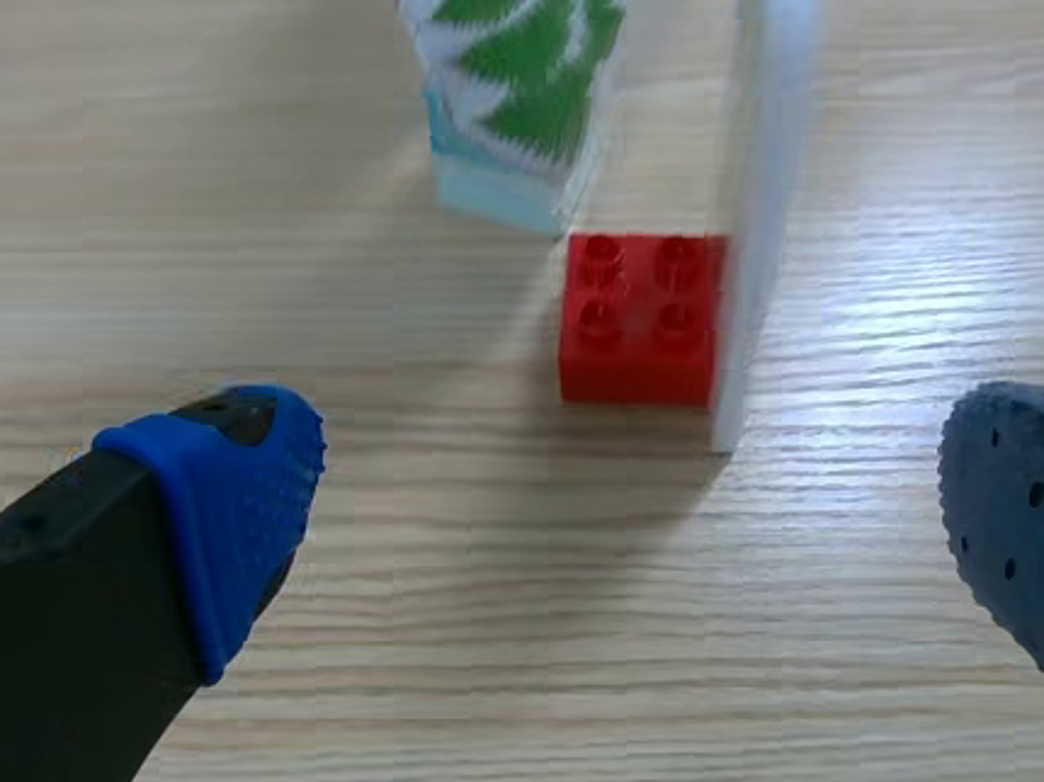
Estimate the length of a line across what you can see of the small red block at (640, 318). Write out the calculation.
Physical span ≈ 3.5 cm
Endpoints: (637, 402), (644, 237)
Span in pixels = √((644 - 637)² + (402 - 237)²) = 165 px
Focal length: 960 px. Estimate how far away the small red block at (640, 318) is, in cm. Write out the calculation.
Depth = focal length × physical span / span in pixels = 960 × 3.5 / 165 = 20.4 cm
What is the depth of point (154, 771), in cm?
18.0
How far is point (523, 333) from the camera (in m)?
0.219
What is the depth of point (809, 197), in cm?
23.3
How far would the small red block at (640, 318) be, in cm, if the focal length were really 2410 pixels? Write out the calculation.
Depth = focal length × physical span / span in pixels = 2410 × 3.5 / 165 = 51.1 cm
